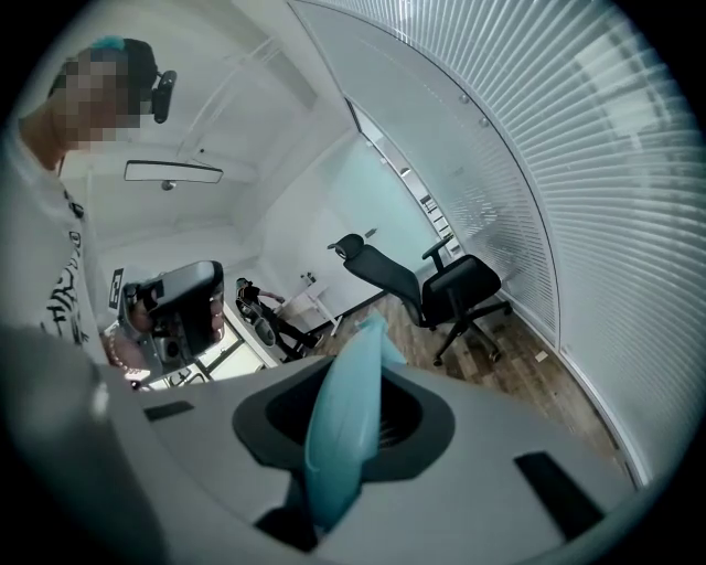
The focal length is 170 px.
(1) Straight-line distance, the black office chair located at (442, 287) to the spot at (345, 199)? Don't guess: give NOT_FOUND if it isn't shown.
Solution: Approximately 2.24 m.
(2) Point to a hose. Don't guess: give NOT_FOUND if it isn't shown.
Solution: NOT_FOUND
